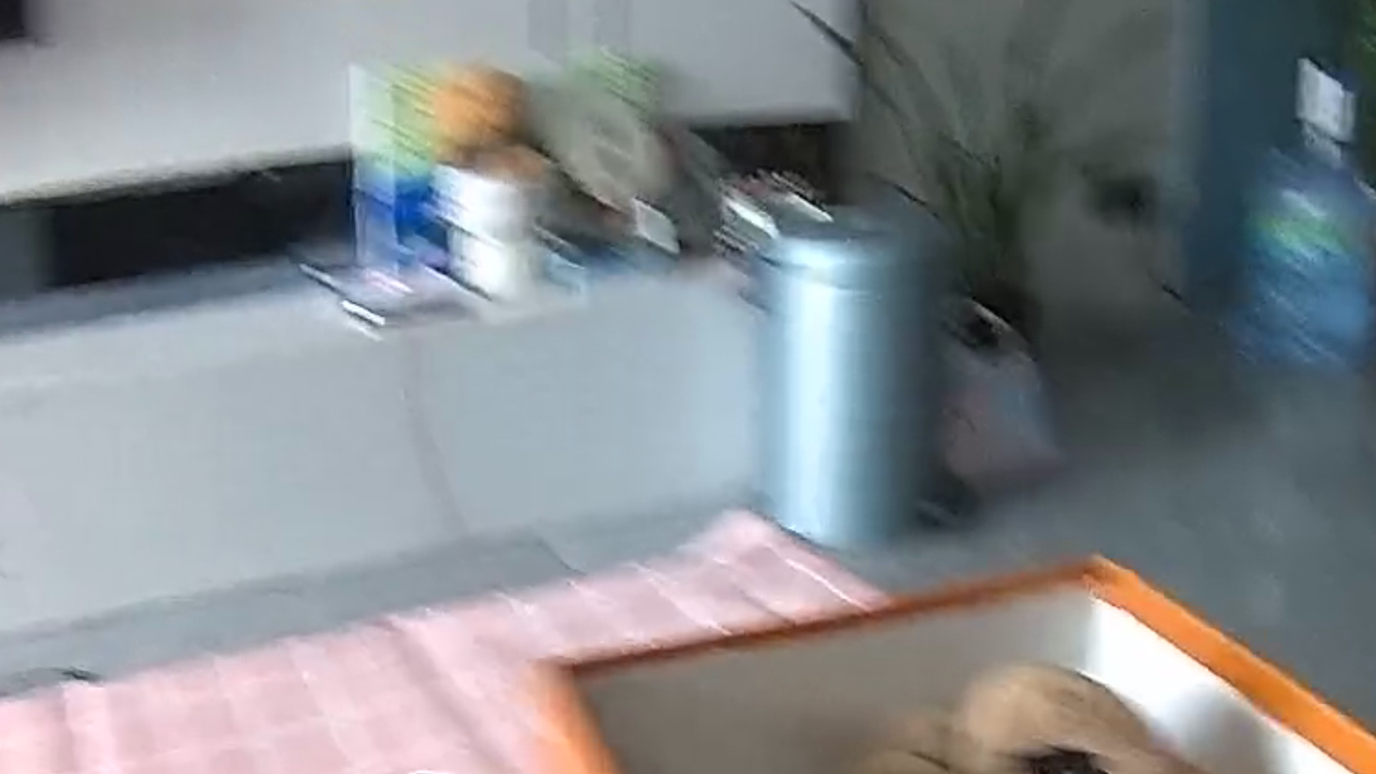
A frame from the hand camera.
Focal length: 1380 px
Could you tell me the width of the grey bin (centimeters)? 22.3
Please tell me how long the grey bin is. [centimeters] 43.4
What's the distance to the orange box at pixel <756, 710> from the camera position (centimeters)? 45.5
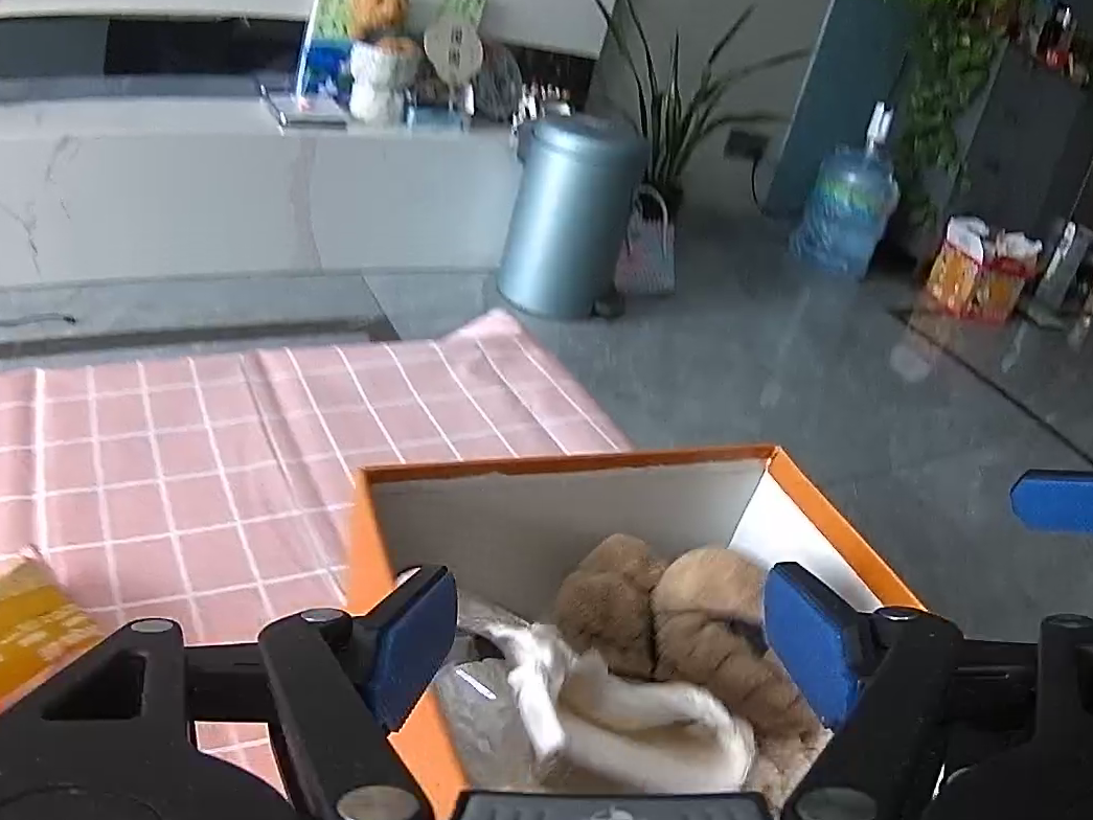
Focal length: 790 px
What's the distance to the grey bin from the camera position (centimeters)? 150.1
